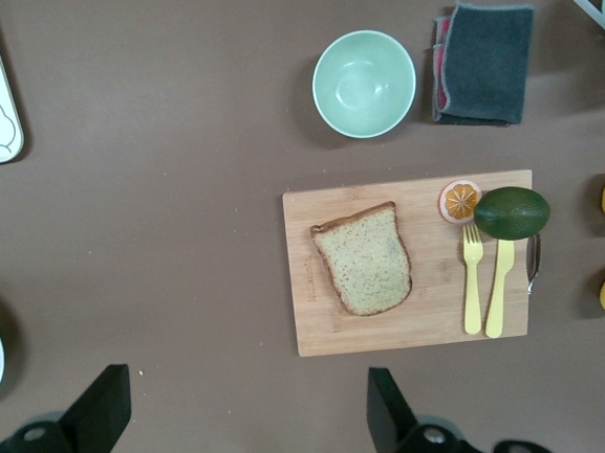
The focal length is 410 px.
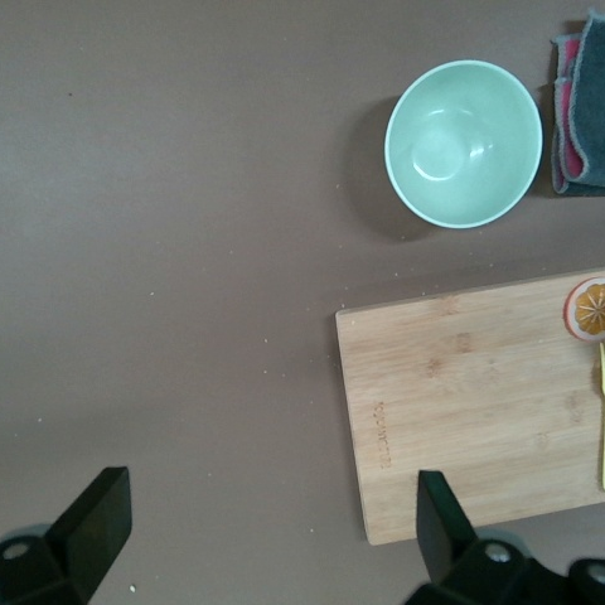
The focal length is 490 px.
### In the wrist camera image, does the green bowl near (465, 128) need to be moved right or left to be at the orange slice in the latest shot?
right

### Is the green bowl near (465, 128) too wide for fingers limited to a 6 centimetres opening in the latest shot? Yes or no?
Yes

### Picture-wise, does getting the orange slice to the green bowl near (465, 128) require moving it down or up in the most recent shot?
up

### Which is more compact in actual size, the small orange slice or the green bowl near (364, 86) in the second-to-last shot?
small orange slice

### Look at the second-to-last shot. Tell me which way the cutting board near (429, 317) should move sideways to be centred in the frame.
left

